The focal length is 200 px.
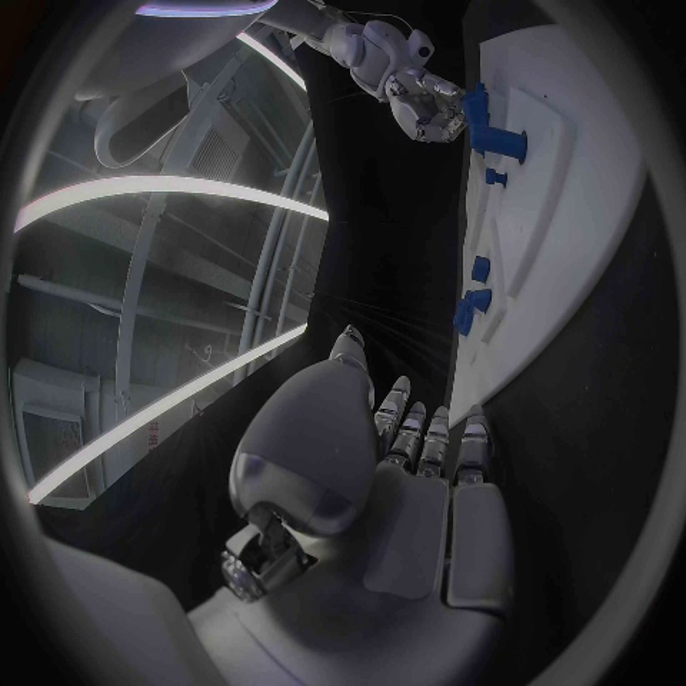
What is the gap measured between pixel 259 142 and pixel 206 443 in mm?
3178

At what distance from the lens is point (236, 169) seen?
6.628 ft

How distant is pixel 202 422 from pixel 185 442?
143 millimetres

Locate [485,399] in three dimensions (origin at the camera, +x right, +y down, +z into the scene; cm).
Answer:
(12.1, 3.8, 13.9)

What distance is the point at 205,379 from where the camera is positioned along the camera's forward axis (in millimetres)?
1524

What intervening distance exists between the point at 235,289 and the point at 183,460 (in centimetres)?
214.6

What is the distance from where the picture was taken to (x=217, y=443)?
802 millimetres

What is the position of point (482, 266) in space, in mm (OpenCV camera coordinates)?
(136, -62, 157)

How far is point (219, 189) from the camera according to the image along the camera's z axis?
48.18 inches

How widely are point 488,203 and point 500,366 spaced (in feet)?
0.622

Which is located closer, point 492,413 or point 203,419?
point 492,413

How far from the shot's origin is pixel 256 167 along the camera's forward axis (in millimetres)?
2257

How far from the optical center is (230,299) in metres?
2.454

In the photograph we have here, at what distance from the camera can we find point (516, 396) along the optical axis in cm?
9.1

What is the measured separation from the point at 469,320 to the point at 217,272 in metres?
2.679

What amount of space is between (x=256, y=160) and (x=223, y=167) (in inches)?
21.89

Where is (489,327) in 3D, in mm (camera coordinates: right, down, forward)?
(126, -11, 141)

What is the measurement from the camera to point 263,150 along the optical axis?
2.237 meters

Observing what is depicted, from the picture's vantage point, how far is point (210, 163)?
169.6cm
